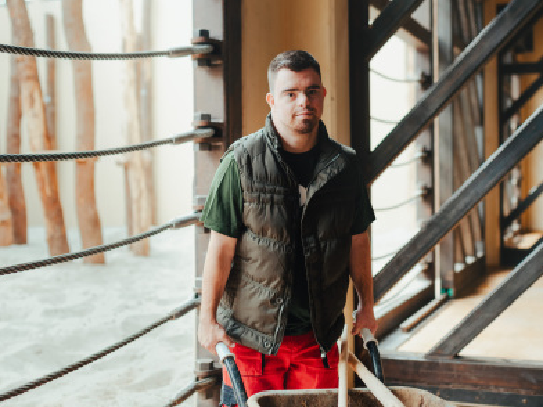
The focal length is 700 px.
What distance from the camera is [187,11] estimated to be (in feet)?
38.9

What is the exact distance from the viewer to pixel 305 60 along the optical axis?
1.99 meters

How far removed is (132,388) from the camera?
4.12 m

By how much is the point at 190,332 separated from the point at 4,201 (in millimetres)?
5696

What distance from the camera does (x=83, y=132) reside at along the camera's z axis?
28.0 feet

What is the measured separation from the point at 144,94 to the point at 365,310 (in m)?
9.09

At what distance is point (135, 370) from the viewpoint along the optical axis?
14.8ft

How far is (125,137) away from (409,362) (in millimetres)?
7631

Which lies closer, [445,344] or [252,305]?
[252,305]

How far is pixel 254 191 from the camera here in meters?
2.03

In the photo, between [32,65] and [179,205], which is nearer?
[32,65]

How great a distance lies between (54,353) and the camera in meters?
4.91

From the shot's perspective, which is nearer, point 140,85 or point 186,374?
point 186,374

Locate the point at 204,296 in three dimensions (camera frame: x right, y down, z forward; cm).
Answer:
(-20, 28, 208)

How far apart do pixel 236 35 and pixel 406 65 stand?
29.8 feet

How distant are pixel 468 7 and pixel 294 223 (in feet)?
16.8

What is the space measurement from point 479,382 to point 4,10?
12.0m

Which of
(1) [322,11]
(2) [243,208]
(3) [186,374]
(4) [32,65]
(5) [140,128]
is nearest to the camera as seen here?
(2) [243,208]

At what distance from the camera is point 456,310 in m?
5.39

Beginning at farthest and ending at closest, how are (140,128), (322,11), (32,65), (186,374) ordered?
(140,128) → (32,65) → (186,374) → (322,11)

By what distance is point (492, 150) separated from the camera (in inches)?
287

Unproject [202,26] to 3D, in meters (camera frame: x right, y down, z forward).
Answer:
(-0.28, -0.71, 2.81)

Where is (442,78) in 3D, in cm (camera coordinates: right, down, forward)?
(83, -61, 336)
